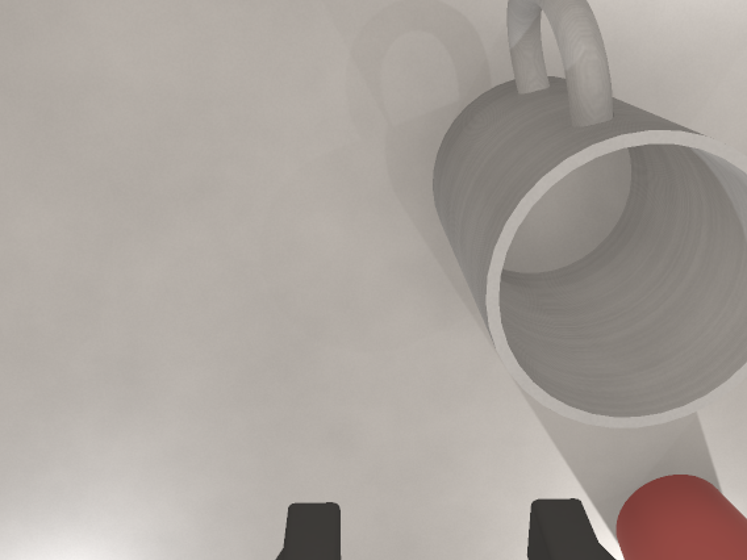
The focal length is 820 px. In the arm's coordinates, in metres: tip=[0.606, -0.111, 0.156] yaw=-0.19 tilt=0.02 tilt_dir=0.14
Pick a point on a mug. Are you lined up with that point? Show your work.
Mug: at (616, 239)
Going straight down, the gripper lands at: (372, 184)
Error right in the image ≈ 0.086 m
Error up in the image ≈ -0.018 m
Image right, in the arm's axes = (cos(yaw), sin(yaw)) = (cos(-0.19), sin(-0.19)) = (0.982, -0.189)
Image up, in the arm's axes = (-sin(yaw), cos(yaw)) = (0.189, 0.982)
Move = error right × image right + error up × image up = 0.086 × (0.982, -0.189) + (-0.018) × (0.189, 0.982) = (0.081, -0.034) m
New position = tip + move = (0.606, -0.111) + (0.081, -0.034) = (0.687, -0.145) m
Length of the move = √(0.081² + (-0.034)²) = 0.088 m
Lined up (within 0.02 m)? 0.088 ≥ 0.02, so no
